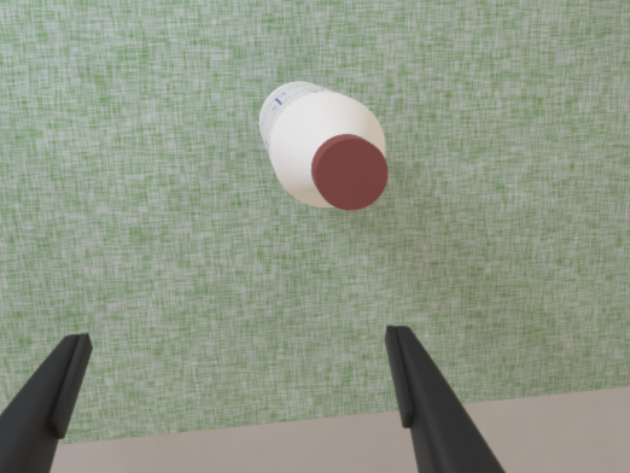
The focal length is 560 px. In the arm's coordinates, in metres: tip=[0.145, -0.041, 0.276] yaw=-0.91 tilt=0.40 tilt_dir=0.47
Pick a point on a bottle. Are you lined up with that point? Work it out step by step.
Bottle: at (338, 159)
Spot straight below the gripper: (233, 151)
Error right in the picture ≈ 0.042 m
Error up in the picture ≈ 0.027 m
Picture right, in the arm's axes = (cos(yaw), sin(yaw)) = (cos(-0.91), sin(-0.91)) = (0.614, -0.790)
Picture up, in the arm's axes = (-sin(yaw), cos(yaw)) = (0.790, 0.614)
Move = error right × picture right + error up × picture up = 0.042 × (0.614, -0.790) + 0.027 × (0.790, 0.614) = (0.047, -0.017) m
Target = tip + move = (0.145, -0.041) + (0.047, -0.017) = (0.192, -0.058) m
Length of the move = √(0.047² + (-0.017)²) = 0.050 m
Lined up (within 0.02 m)? 0.050 ≥ 0.02, so no
